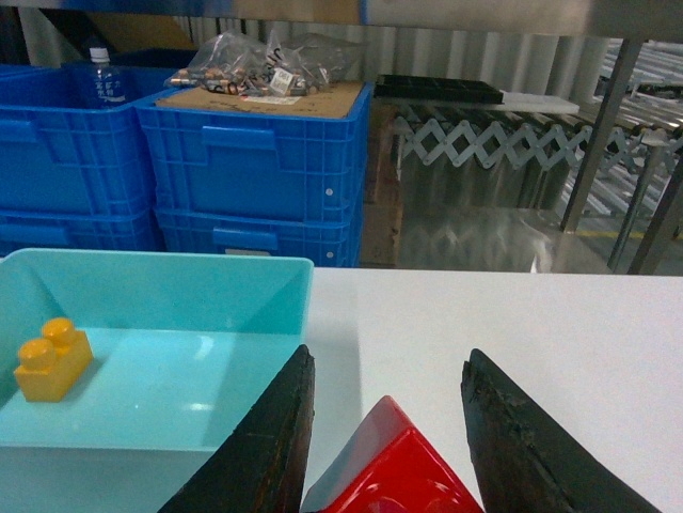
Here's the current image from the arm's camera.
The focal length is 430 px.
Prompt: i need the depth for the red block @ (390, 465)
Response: 3.2in

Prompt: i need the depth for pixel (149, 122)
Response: 24.1in

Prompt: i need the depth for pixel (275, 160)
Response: 24.5in

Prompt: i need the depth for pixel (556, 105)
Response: 65.2in

